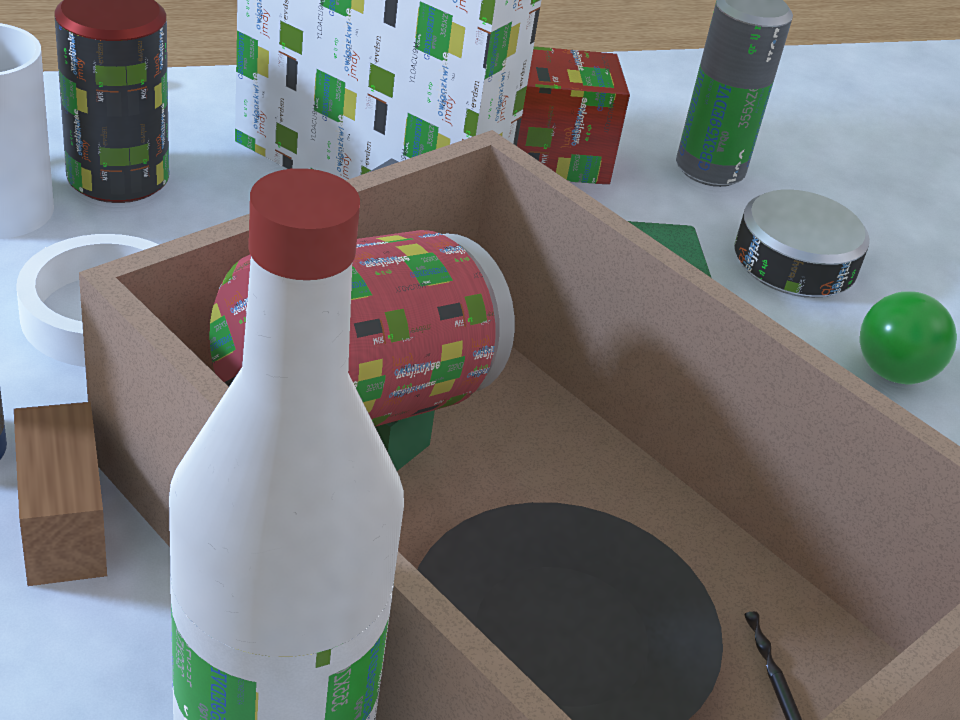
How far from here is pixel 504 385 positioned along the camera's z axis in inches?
30.98

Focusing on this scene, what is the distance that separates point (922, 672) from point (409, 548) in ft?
0.869

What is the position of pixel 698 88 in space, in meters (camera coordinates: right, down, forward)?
(0.155, -0.192, 0.963)

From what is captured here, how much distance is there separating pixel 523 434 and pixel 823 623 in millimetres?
189

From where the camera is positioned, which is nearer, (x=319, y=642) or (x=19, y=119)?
(x=319, y=642)

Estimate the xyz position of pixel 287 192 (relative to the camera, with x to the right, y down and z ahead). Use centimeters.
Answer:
(-5.3, -4.6, 37.3)

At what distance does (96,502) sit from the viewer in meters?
0.620

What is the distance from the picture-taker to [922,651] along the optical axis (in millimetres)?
516

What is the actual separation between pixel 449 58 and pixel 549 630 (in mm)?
352

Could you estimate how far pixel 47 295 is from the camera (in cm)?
79.8

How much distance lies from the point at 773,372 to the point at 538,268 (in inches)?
6.44

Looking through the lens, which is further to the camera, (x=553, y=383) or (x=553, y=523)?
(x=553, y=383)

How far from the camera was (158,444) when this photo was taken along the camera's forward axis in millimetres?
629

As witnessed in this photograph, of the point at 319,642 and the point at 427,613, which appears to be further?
the point at 427,613

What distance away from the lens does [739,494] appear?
0.714 meters

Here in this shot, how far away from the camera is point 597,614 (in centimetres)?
65.8

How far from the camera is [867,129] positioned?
1097mm
